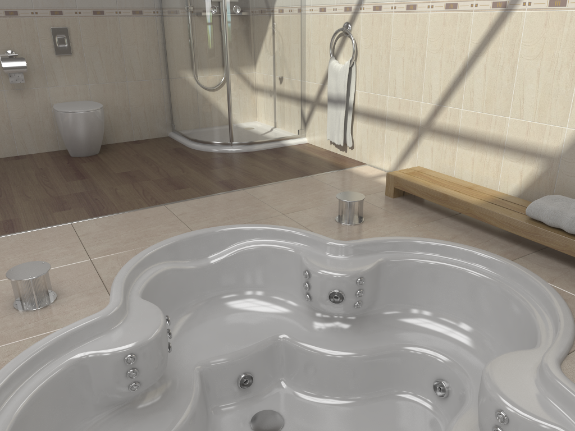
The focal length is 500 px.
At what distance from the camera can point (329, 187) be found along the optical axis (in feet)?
10.2

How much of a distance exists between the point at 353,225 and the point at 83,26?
2.78m

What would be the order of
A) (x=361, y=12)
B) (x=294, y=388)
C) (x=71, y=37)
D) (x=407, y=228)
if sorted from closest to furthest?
(x=294, y=388) < (x=407, y=228) < (x=361, y=12) < (x=71, y=37)

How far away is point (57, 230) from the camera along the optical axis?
8.26ft

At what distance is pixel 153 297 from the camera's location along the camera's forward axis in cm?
219

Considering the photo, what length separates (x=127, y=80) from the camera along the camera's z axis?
4152 mm

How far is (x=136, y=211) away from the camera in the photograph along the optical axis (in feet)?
9.01

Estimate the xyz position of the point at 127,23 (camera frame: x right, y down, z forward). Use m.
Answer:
(-1.29, -1.55, 4.01)

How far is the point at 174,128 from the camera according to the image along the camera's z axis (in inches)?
174

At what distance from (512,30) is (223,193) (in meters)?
1.77

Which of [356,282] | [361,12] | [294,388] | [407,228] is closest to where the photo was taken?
[356,282]

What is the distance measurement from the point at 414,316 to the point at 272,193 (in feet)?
3.68

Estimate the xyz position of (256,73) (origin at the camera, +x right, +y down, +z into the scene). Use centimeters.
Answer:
(-23, -108, 379)

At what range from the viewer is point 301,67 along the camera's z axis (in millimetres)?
3982

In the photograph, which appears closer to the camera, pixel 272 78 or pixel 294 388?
pixel 294 388

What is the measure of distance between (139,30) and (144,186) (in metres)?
1.64

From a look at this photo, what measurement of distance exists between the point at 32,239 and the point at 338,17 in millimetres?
2470

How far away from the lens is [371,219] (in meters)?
2.61

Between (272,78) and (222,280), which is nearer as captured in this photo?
(222,280)

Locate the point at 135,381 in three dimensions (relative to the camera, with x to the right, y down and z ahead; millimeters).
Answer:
(-538, 588, 1758)

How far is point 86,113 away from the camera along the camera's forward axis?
359 centimetres

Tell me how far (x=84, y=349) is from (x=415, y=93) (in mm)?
2338

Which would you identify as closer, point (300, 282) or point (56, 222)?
point (300, 282)
